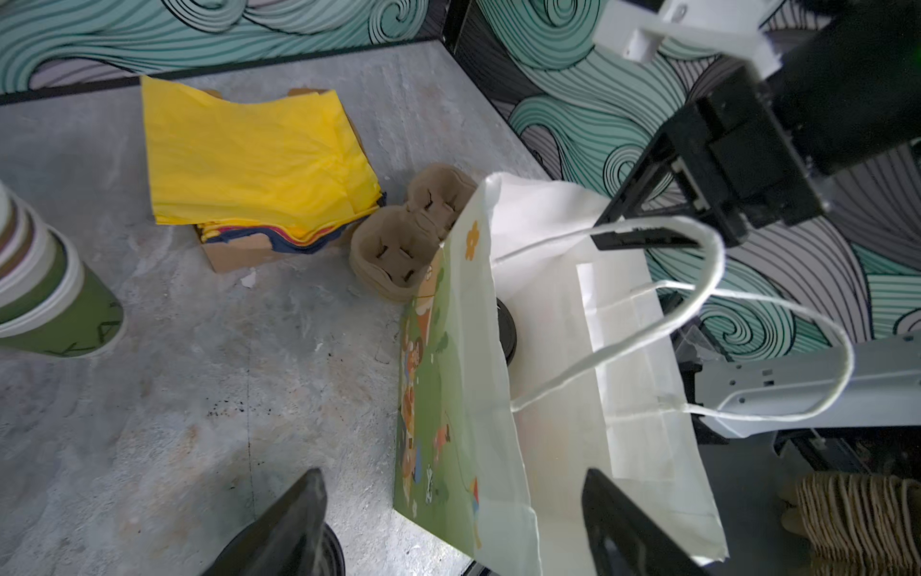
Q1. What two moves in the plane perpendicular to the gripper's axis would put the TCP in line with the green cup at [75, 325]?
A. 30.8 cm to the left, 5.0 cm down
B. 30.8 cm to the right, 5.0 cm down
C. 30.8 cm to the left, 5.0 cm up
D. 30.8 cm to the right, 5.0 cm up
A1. A

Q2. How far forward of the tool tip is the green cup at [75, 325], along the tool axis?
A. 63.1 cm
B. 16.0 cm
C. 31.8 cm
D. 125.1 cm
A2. B

